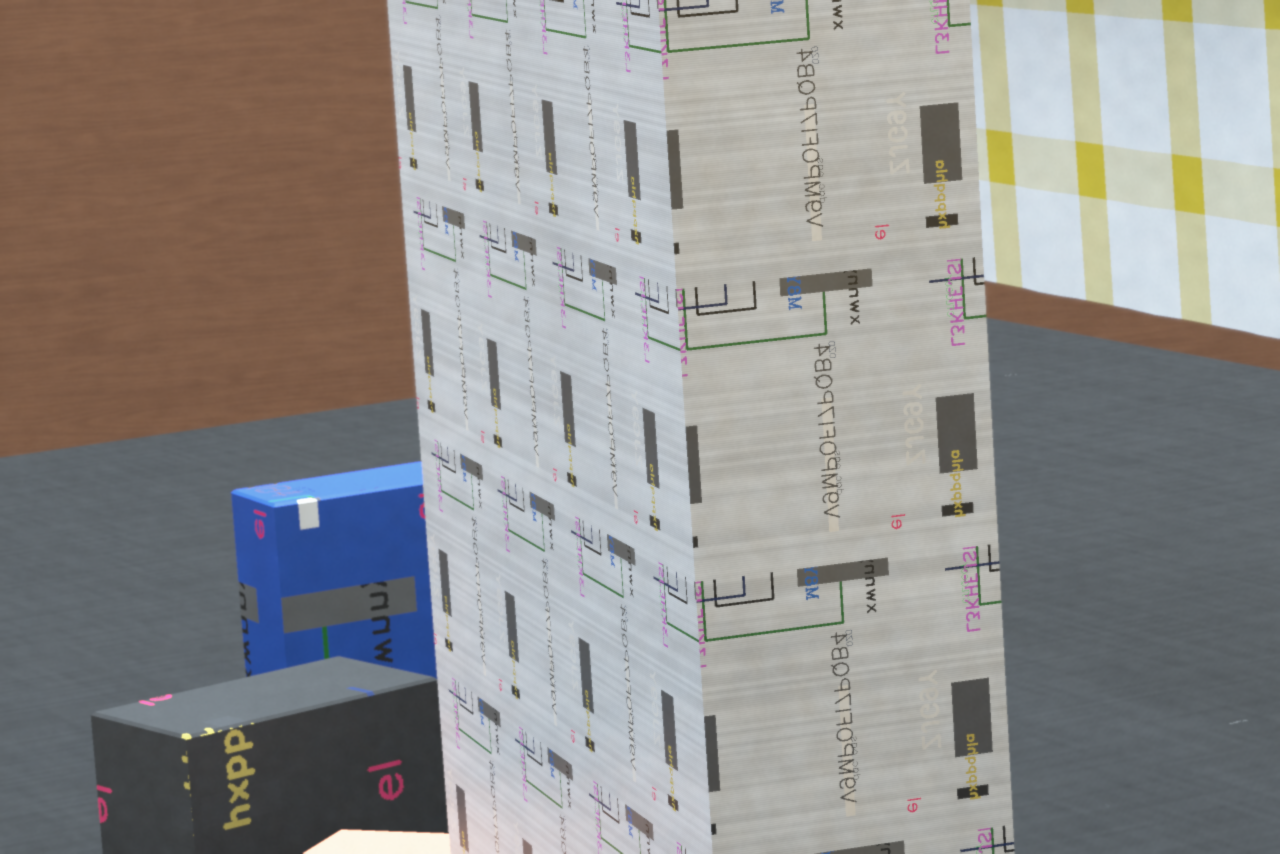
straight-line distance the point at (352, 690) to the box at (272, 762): 3.2cm
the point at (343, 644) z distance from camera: 125.9cm
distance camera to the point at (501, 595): 91.7cm
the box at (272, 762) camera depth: 110.8cm
